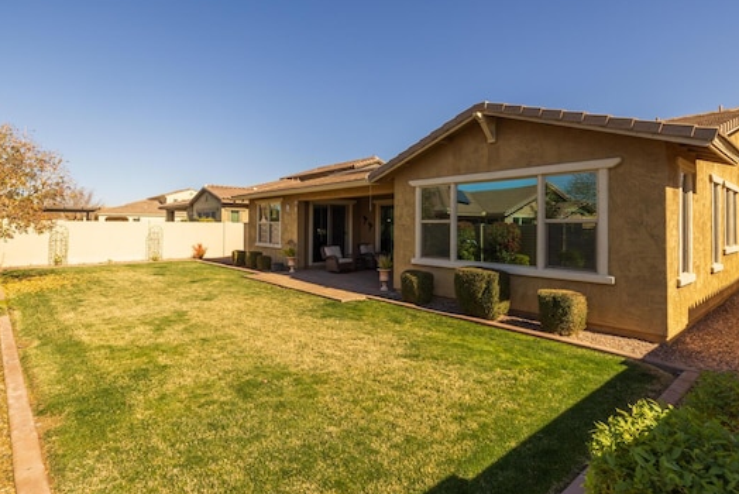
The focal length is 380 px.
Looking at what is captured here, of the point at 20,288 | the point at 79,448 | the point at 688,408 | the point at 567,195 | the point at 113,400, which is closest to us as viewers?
the point at 688,408

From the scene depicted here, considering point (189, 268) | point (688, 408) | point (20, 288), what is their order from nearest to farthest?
point (688, 408) < point (20, 288) < point (189, 268)

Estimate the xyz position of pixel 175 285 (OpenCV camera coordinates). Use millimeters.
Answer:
(-6268, 1252, 12605)

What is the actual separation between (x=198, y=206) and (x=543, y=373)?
31087mm

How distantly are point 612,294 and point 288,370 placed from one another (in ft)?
18.8

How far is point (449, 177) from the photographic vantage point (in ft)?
30.7

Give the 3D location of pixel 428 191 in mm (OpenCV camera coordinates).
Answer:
(1529, -1457, 10008)

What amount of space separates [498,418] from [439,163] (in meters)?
6.90

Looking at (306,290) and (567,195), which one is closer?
(567,195)

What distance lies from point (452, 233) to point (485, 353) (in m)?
4.01

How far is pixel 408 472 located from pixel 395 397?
4.50 ft

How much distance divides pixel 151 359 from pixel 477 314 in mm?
5965

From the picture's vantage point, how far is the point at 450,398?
4.43m

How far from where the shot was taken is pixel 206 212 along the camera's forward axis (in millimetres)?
29841

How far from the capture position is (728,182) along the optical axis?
973 centimetres

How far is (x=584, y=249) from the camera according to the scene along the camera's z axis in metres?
7.16

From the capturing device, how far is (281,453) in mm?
3427

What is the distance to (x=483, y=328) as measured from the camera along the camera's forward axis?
743 cm

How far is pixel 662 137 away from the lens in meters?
5.72

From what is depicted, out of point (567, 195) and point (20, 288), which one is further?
point (20, 288)

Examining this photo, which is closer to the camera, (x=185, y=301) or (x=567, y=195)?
(x=567, y=195)

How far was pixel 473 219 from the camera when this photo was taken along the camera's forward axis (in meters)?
8.99

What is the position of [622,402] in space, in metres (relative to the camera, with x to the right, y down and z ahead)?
(2.88, 1.77, 4.31)
